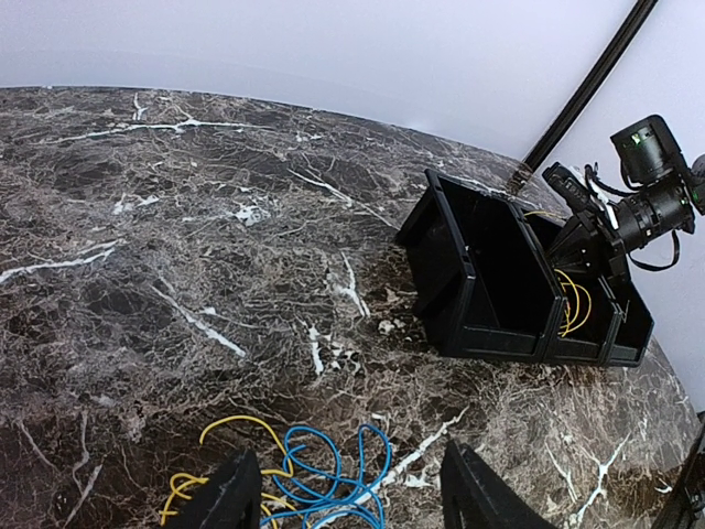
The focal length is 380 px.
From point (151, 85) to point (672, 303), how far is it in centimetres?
100.8

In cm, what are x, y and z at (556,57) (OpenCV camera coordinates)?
(45.1, -43.9, 62.6)

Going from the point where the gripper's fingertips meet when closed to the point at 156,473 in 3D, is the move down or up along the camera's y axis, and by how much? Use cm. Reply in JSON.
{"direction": "down", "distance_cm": 6.3}

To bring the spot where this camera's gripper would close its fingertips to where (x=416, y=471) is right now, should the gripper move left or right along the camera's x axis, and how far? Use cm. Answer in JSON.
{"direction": "right", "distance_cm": 4.9}

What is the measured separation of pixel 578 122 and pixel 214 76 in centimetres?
81.4

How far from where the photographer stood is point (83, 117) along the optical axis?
1.094 feet

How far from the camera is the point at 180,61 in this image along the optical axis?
43.2 cm

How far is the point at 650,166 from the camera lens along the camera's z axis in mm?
299

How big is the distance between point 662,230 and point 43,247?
58.8 cm

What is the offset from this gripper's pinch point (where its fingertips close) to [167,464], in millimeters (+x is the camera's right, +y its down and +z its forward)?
(-103, 60, 88)

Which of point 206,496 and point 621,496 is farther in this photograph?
point 621,496

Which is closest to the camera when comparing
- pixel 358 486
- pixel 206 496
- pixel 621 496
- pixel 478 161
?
pixel 206 496

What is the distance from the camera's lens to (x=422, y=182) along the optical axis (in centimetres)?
51.0

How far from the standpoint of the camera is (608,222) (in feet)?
1.078

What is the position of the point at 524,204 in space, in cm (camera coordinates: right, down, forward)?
(33.0, -11.2, 62.8)

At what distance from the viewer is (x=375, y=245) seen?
1.239ft

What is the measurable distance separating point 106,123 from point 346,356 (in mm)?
352

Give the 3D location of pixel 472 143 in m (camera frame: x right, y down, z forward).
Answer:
(0.279, -0.265, 0.760)

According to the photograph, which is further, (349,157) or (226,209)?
(349,157)

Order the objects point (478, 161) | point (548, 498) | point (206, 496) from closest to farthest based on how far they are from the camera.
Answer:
point (206, 496) → point (548, 498) → point (478, 161)

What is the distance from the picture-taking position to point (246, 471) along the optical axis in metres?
0.080

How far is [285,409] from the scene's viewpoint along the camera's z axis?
0.767ft

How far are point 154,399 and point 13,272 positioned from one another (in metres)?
0.148

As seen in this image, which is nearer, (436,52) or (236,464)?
(236,464)

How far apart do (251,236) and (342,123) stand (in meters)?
0.295

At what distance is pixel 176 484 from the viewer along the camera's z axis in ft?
0.575

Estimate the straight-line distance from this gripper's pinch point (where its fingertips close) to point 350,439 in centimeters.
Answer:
15.7
